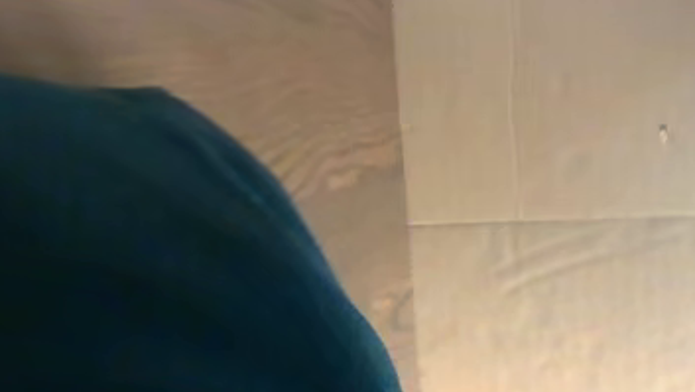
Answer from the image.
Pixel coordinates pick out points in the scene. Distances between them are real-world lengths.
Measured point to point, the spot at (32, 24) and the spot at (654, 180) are 75.7 centimeters apart.
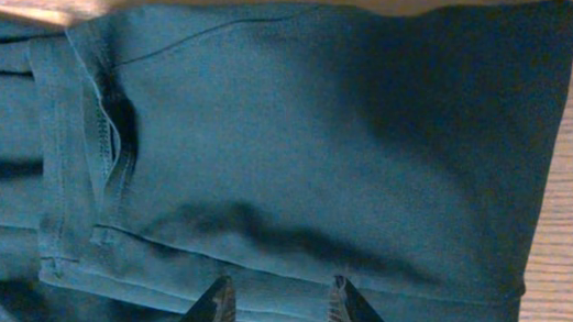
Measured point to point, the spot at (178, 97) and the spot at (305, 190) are 7.6 centimeters apart.
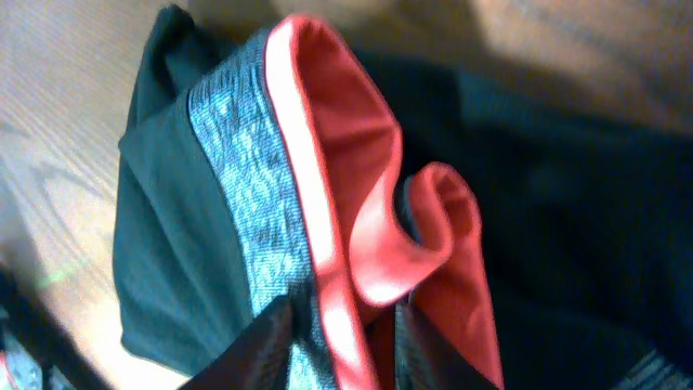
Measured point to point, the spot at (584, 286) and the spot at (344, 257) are 8.8 centimeters apart.
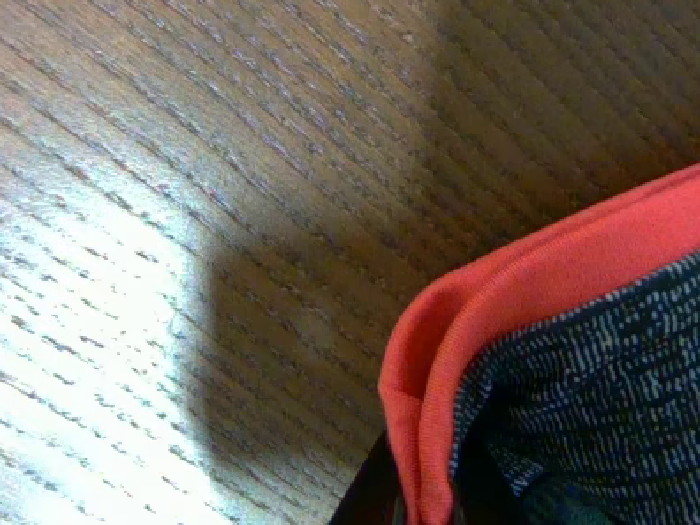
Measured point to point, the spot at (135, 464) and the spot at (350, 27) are 7.6 centimeters apart.
